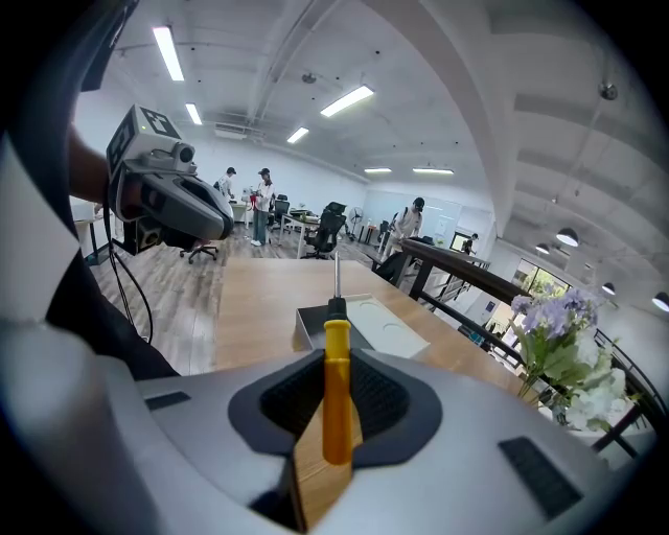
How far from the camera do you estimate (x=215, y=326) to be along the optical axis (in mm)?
1116

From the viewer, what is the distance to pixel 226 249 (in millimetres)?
2621

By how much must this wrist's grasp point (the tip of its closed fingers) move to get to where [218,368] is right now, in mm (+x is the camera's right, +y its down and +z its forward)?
(-225, 144, 137)

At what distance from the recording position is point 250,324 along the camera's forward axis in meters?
0.377

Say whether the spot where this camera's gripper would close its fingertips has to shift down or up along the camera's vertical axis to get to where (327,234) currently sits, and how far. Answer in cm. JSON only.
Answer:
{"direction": "up", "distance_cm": 65.6}

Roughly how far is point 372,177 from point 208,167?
5.843 meters

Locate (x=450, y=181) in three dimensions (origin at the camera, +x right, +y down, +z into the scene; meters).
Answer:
(3.537, -2.725, 3.816)

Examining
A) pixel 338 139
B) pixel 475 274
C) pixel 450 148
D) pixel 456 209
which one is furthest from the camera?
pixel 338 139

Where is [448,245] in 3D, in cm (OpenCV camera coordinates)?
(335.1, -73.3, 400.2)

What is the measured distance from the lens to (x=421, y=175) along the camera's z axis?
4.424m

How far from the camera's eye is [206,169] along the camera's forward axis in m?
3.333

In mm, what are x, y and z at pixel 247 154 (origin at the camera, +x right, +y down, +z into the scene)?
(-2650, -3521, 3779)

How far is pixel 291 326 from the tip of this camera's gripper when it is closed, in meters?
0.344

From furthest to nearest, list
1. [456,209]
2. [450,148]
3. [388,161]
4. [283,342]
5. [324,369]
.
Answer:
[388,161]
[456,209]
[450,148]
[283,342]
[324,369]

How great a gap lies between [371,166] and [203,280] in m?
6.316

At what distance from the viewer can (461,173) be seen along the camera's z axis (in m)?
3.483

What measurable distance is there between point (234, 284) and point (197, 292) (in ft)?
4.811

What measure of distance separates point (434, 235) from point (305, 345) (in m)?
5.144

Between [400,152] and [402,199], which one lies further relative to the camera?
[402,199]

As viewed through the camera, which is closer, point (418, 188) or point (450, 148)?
point (450, 148)

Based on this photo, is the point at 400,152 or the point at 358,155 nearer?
the point at 400,152

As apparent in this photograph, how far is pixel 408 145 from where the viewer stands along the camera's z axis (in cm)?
357.6

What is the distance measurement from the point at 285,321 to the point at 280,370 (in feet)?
1.267

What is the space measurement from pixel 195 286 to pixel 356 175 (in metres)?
6.261

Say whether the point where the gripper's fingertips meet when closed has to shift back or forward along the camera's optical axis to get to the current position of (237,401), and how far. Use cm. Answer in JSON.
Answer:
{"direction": "back", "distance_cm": 6.6}

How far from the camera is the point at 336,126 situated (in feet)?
11.543

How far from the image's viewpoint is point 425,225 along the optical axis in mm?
4437
